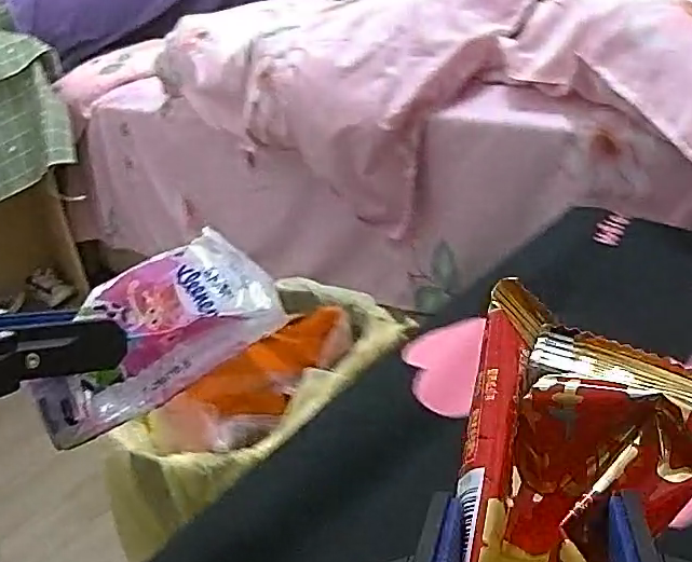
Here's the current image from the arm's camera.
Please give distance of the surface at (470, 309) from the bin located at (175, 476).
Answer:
21.8 cm
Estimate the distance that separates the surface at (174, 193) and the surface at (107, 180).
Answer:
40.7 cm
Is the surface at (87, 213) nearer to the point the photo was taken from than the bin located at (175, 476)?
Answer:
Nope
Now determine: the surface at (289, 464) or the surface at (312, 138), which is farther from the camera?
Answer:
The surface at (312, 138)
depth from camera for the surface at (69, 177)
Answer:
178.5 cm
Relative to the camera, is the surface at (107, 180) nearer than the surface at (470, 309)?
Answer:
Nope
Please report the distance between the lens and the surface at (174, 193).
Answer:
133.4 cm
